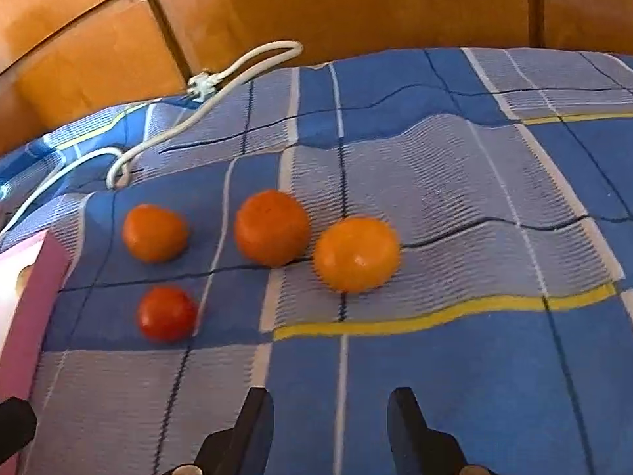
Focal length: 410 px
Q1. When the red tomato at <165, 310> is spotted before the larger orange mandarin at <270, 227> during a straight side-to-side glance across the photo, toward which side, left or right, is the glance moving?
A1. right

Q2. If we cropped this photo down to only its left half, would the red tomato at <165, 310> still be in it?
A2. yes

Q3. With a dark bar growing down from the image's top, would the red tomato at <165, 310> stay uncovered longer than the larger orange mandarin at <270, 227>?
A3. yes

